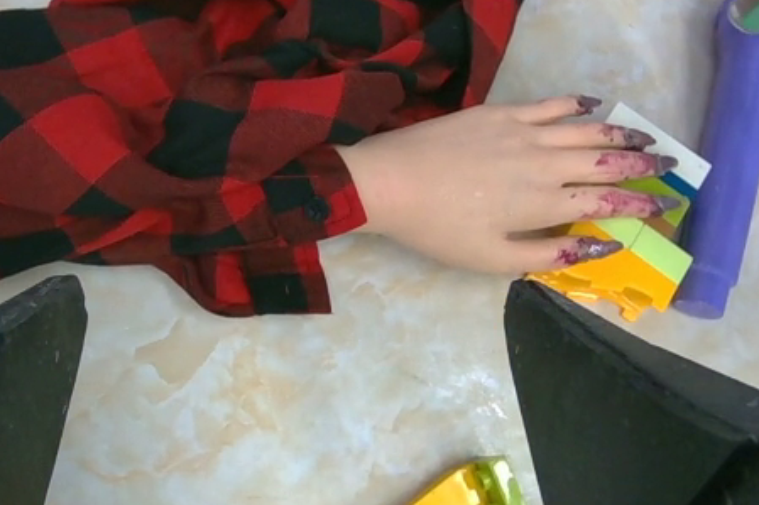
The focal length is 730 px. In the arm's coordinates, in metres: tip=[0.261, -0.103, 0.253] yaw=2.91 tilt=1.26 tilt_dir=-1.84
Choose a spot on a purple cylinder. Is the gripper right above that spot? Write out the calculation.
Purple cylinder: pixel (753, 53)
Where the gripper would land: (237, 422)
Gap right in the image ≈ 0.305 m
Gap up in the image ≈ 0.215 m
Image right, in the arm's axes = (cos(yaw), sin(yaw)) = (cos(2.91), sin(2.91)) = (-0.973, 0.230)
Image up, in the arm's axes = (-sin(yaw), cos(yaw)) = (-0.230, -0.973)
Move = gap right × image right + gap up × image up = 0.305 × (-0.973, 0.230) + 0.215 × (-0.230, -0.973) = (-0.346, -0.139) m
Target = tip + move = (0.261, -0.103) + (-0.346, -0.139) = (-0.085, -0.242) m
Distance to move = √((-0.346)² + (-0.139)²) = 0.373 m
Lined up (within 0.02 m)? 0.373 ≥ 0.02, so no
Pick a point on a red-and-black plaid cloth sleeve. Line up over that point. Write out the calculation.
Red-and-black plaid cloth sleeve: pixel (110, 127)
Where the gripper would land: (237, 422)
Gap right in the image ≈ -0.063 m
Gap up in the image ≈ 0.117 m
Image right, in the arm's axes = (cos(yaw), sin(yaw)) = (cos(2.91), sin(2.91)) = (-0.973, 0.230)
Image up, in the arm's axes = (-sin(yaw), cos(yaw)) = (-0.230, -0.973)
Move = gap right × image right + gap up × image up = -0.063 × (-0.973, 0.230) + 0.117 × (-0.230, -0.973) = (0.034, -0.128) m
Target = tip + move = (0.261, -0.103) + (0.034, -0.128) = (0.295, -0.231) m
Distance to move = √(0.034² + (-0.128)²) = 0.132 m
Already lined up (within 0.02 m)? 0.132 ≥ 0.02, so no
